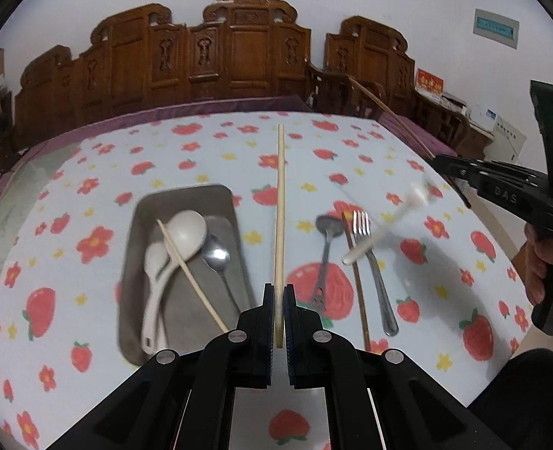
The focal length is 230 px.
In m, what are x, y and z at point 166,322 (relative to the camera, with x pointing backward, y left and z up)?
(-0.202, 0.113, -0.098)

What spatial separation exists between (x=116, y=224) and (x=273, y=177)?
27.0 cm

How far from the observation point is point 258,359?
0.071 meters

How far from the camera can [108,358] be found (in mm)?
162

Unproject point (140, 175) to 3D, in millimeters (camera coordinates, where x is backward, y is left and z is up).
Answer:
(-381, 260, 97)

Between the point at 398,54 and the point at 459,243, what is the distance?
1517mm

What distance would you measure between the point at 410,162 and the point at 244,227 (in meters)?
0.486

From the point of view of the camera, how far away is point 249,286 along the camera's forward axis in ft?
0.787

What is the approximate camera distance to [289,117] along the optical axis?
0.634 metres

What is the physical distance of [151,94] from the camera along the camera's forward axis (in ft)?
3.282

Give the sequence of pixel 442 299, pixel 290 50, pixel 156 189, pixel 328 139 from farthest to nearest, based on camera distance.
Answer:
pixel 290 50 > pixel 328 139 > pixel 156 189 > pixel 442 299

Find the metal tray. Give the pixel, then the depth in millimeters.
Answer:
(220,202), 295 millimeters

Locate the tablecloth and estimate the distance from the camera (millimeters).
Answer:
[189,158], 428 millimeters

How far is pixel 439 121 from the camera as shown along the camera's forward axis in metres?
1.088

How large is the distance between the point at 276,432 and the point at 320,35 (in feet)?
5.333

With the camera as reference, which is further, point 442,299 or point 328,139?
point 328,139

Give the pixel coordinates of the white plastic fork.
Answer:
(383, 230)

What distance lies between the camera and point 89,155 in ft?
1.462

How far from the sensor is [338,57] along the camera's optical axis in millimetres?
1110

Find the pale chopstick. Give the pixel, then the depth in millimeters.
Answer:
[280,218], 160 millimeters

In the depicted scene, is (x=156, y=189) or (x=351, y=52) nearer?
(x=156, y=189)
